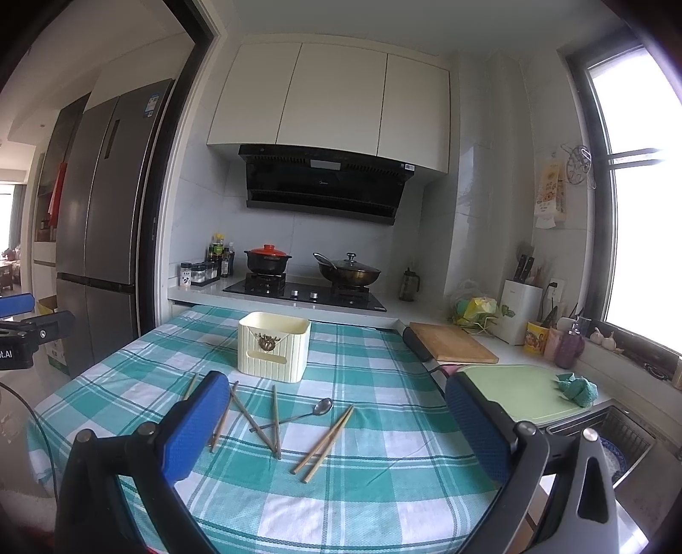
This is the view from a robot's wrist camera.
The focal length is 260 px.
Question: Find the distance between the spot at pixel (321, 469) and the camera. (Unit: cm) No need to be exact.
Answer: Depth: 33cm.

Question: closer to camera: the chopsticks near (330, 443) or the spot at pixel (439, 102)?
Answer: The nearer one is the chopsticks near (330, 443).

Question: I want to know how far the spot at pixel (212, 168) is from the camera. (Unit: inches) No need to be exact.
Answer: 48in.

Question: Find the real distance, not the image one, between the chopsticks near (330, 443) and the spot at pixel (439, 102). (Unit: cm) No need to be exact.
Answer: That's roughly 158cm.

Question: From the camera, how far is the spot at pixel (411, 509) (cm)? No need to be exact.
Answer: That's 26cm.

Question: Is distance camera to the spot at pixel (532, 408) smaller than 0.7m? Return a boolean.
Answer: True

